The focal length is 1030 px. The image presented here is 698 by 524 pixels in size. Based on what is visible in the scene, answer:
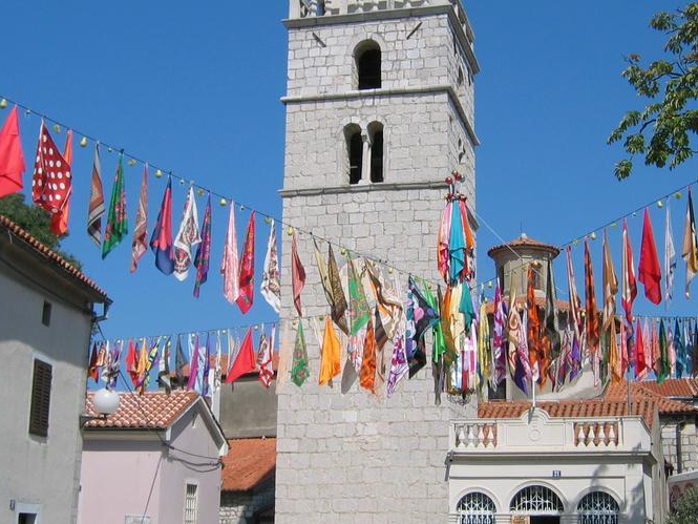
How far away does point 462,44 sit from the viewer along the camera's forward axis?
31995mm

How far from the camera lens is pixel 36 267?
58.1 feet

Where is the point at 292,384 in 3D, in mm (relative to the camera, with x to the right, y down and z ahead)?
(-1518, 3295, 27590)

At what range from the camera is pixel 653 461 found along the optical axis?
25774mm

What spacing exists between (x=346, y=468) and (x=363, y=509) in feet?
3.72

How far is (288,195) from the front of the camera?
29.1 meters

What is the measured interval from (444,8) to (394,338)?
12346 mm

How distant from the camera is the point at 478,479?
1022 inches

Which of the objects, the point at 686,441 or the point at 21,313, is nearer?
the point at 21,313

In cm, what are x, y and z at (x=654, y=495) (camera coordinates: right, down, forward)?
(819, 624, 2729)

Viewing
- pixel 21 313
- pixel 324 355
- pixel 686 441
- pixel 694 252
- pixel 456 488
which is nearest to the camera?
pixel 694 252

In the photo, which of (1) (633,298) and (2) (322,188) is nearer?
(1) (633,298)

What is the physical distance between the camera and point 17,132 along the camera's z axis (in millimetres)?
11903

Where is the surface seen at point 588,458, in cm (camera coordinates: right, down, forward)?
(595, 488, 2535)

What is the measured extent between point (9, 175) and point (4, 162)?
18 centimetres

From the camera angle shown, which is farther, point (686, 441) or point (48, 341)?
point (686, 441)

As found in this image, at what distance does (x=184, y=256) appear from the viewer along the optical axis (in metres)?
14.4

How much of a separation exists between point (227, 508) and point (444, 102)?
47.0 ft

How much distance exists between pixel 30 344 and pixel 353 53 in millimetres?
15631

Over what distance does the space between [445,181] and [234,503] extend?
1245cm

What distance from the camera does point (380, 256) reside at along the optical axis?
27942mm

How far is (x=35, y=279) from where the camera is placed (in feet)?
58.4

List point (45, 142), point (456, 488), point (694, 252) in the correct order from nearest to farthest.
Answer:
point (45, 142) → point (694, 252) → point (456, 488)
